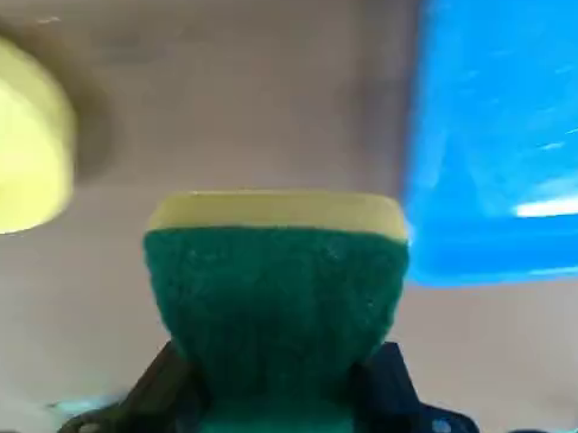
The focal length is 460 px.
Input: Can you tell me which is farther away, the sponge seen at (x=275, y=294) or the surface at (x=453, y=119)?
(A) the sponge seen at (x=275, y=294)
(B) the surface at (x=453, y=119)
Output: (B) the surface at (x=453, y=119)
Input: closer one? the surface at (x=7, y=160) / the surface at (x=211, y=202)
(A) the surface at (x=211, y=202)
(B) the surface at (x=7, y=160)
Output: (A) the surface at (x=211, y=202)
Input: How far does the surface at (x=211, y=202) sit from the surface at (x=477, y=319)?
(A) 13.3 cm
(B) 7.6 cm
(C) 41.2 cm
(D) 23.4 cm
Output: (C) 41.2 cm
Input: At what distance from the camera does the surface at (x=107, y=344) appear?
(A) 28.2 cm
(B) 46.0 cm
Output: (B) 46.0 cm
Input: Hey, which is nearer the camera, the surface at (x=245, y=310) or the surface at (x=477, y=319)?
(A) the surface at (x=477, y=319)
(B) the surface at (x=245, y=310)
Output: (B) the surface at (x=245, y=310)
